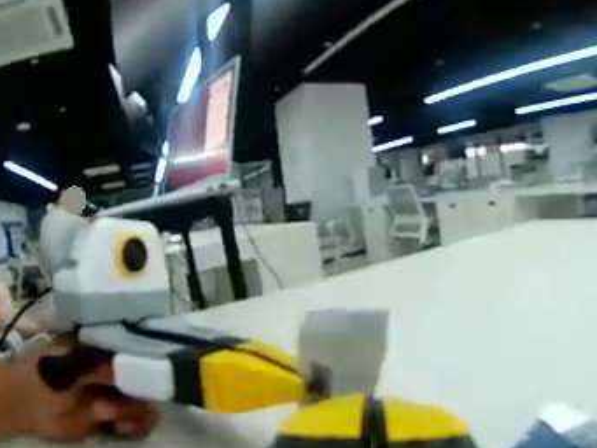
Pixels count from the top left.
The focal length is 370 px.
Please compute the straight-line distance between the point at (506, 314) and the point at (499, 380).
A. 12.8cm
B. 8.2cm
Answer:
A.
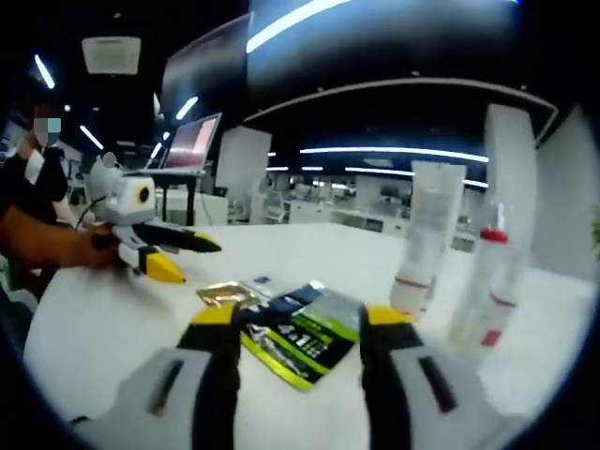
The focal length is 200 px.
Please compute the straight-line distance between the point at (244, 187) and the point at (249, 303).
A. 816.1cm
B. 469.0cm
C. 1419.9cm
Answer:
B.
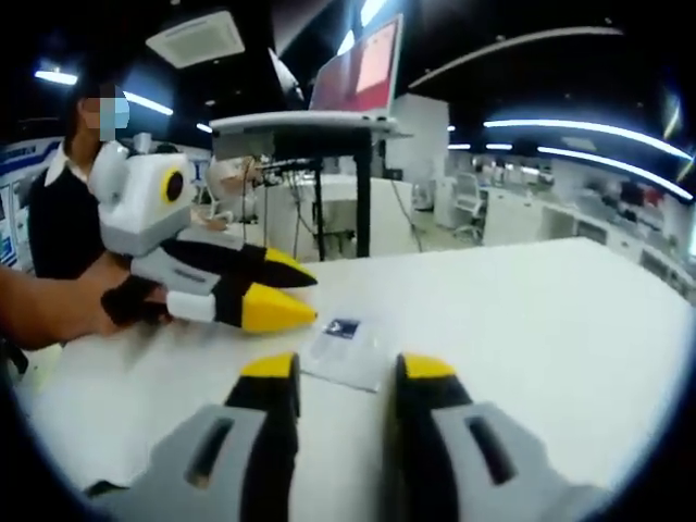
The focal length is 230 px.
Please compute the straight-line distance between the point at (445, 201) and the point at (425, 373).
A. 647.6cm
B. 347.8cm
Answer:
B.
